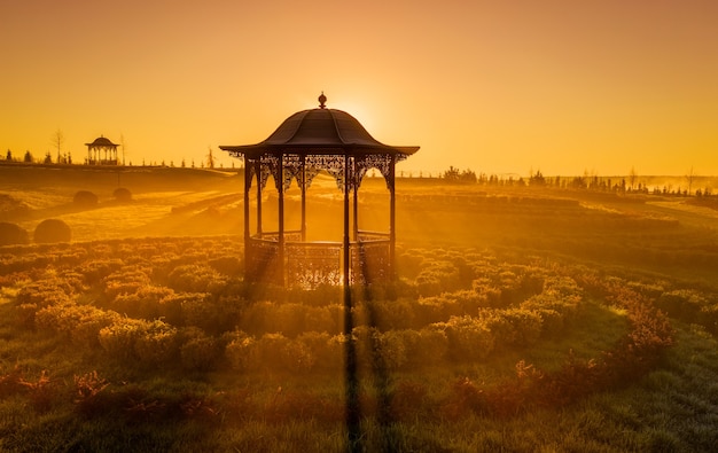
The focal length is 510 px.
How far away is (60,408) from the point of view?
8258mm

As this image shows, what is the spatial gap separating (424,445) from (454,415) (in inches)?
39.8

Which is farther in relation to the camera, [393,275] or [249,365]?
[393,275]

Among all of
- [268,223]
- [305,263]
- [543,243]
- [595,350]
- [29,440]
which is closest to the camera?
[29,440]

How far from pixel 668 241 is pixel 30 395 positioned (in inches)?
1418

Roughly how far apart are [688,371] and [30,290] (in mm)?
17153

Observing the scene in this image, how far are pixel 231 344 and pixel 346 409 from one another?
3.08 m

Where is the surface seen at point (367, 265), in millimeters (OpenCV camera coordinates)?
(278, 1260, 16422)

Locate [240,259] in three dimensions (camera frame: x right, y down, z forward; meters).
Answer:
(-4.73, 1.33, 20.25)

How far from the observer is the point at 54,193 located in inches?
2351

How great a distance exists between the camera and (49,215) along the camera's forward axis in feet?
155

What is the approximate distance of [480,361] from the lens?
10961mm

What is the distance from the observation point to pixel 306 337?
10617mm

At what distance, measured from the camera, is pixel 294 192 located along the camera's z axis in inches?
2758

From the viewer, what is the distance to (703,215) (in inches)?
2044

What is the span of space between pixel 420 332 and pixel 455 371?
46.6 inches

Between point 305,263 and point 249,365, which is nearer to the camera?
point 249,365

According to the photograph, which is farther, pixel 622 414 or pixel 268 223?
pixel 268 223

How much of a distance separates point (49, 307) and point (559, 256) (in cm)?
2401

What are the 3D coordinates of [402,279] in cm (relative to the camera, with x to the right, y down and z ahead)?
(146, 180, 1730)

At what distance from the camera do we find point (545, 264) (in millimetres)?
22328

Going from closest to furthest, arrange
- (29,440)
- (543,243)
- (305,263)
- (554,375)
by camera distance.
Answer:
(29,440) < (554,375) < (305,263) < (543,243)

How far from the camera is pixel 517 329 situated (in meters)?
12.0
